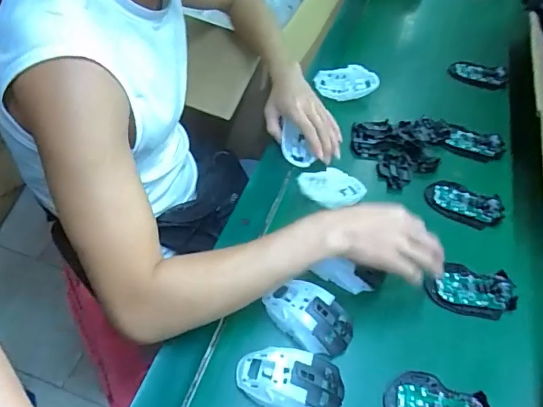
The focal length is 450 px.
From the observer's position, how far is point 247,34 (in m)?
0.88

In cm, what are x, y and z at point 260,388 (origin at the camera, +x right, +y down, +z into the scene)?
(-1.1, 19.6, 47.9)

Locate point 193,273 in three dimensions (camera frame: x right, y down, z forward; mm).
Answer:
(-81, 73, 469)

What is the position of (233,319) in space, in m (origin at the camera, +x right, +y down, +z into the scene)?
(-0.047, 0.145, 0.563)

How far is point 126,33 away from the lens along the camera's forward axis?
50.0cm

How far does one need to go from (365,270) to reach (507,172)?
0.36 m

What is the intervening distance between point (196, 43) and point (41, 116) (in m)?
0.51

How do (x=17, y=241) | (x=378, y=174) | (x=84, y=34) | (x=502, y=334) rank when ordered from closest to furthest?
1. (x=84, y=34)
2. (x=502, y=334)
3. (x=378, y=174)
4. (x=17, y=241)

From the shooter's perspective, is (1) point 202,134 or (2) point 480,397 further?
(1) point 202,134

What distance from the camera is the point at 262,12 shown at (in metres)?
0.83

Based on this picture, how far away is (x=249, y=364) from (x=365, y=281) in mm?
185

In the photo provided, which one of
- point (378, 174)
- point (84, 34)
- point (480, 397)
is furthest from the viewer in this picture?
point (378, 174)

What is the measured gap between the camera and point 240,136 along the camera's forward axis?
3.290 ft

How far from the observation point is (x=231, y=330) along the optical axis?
21.78 inches

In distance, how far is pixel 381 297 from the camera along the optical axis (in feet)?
1.91

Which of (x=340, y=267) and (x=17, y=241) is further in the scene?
(x=17, y=241)

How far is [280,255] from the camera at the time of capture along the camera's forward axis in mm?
491

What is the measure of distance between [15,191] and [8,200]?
40 mm

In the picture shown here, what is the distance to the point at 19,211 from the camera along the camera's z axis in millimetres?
1389

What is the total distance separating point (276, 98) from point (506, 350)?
18.56 inches

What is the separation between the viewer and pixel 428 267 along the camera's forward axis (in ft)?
1.72

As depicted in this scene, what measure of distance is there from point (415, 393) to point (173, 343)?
28.2 cm

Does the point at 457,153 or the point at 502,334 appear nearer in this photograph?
the point at 502,334
